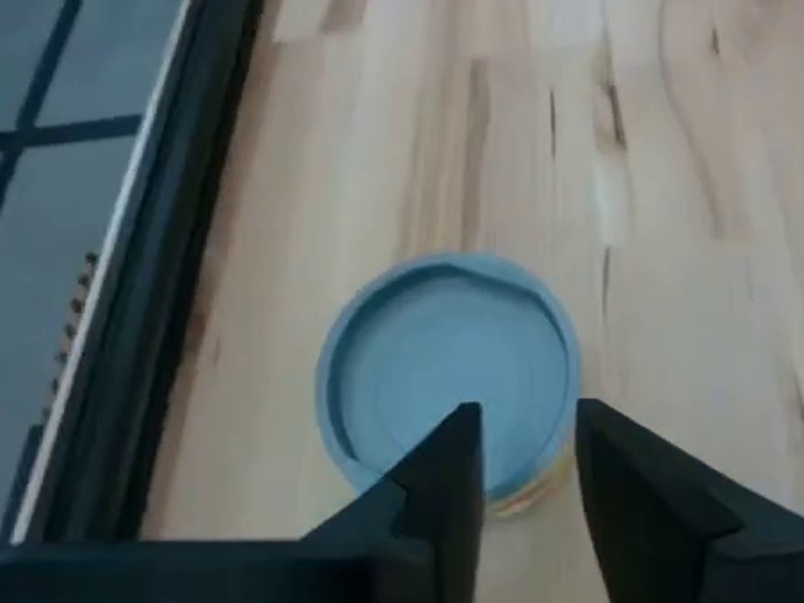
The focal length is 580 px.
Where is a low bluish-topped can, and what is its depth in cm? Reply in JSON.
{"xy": [452, 335], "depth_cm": 14.0}
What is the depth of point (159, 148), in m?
0.20
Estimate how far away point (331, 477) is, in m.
0.16
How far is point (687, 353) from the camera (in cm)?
15.8
